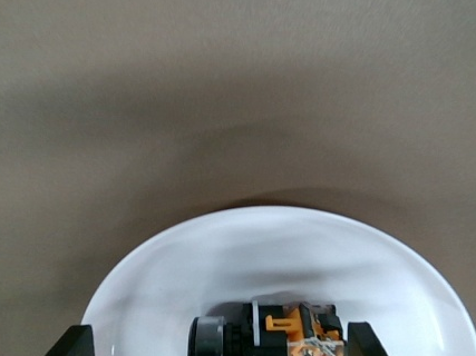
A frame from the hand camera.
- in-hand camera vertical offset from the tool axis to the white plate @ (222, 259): 1.9 cm up
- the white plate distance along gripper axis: 3.0 cm
